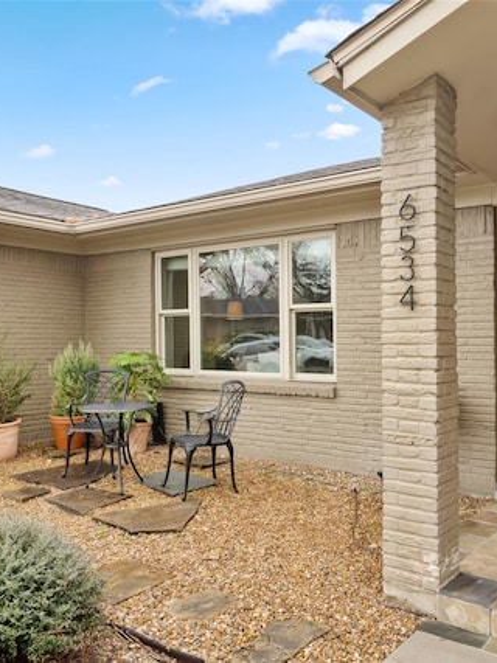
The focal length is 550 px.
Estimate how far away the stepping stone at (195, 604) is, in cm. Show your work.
Opposite edges: (169, 613), (234, 598)
True size ≈ 32.1 cm
Size in the image = √((234 - 169)² + (613 - 598)²) = 67 px
Depth = focal length · true size / size in the image = 550 · 32.1 / 67 = 263.5 cm
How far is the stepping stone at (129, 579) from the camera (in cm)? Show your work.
Opposite edges: (104, 594), (167, 573)
True size ≈ 35.7 cm
Size in the image = √((167 - 104)² + (594 - 573)²) = 66 px
Depth = focal length · true size / size in the image = 550 · 35.7 / 66 = 297.5 cm
